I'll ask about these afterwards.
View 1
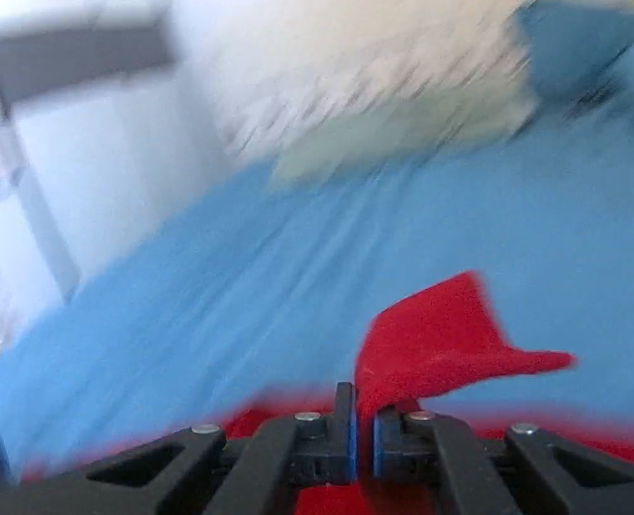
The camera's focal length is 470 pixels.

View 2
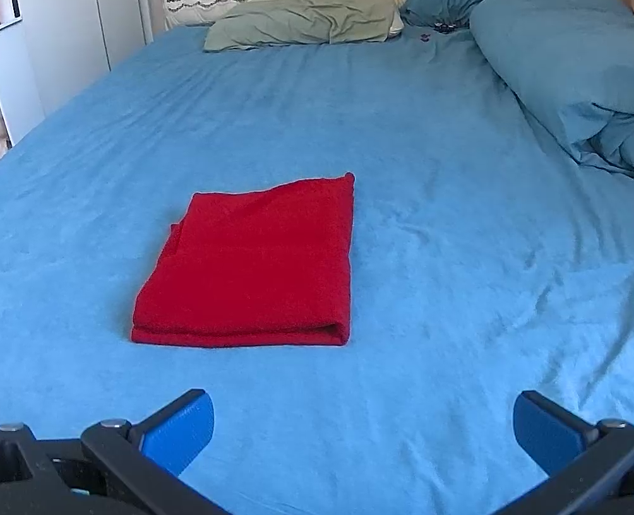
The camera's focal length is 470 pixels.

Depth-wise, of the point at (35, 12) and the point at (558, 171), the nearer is the point at (558, 171).
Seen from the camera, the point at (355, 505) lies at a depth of 31 cm.
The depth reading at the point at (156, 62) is 146 cm.
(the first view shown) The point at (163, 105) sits 152 cm from the camera.
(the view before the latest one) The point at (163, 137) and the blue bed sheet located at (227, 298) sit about 112 cm from each other.
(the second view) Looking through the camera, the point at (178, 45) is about 164 cm away.
